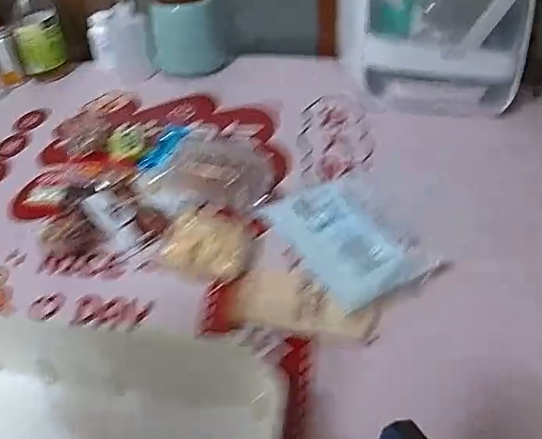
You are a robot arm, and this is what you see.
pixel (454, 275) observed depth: 43.2 cm
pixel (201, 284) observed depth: 42.0 cm
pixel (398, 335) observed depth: 38.4 cm
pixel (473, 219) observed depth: 48.9 cm
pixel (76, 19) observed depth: 76.4 cm
